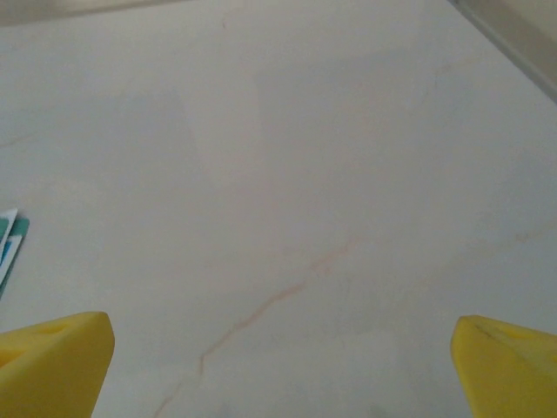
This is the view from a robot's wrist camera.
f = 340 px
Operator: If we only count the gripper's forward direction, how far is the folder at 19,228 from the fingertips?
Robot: 4.8 in.
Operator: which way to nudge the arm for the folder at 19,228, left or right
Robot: Left, no doubt.
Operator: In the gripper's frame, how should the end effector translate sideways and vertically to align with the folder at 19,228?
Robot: Move 6.7 in left and 1.5 in down.
